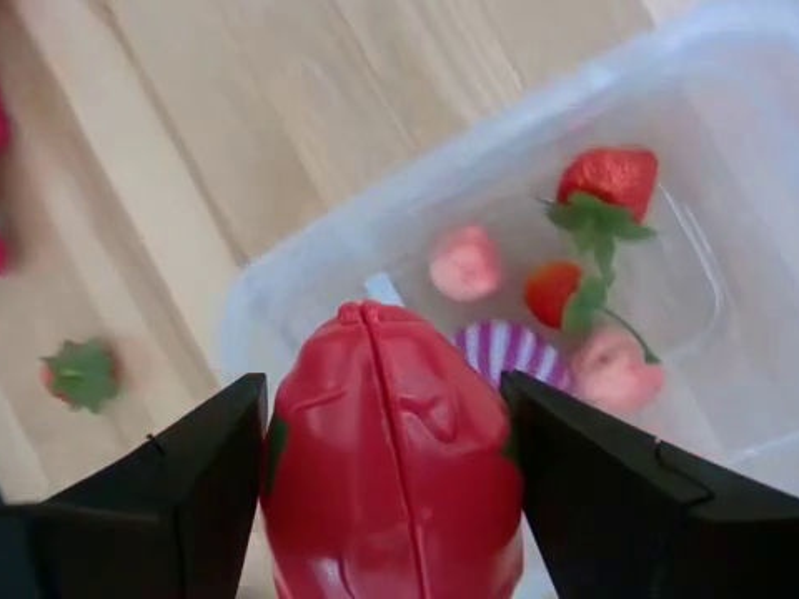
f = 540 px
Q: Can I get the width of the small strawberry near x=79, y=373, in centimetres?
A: 3.5cm
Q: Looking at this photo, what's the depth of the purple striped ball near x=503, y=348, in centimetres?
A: 19.0cm
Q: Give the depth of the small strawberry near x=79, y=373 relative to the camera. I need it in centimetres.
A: 26.9cm
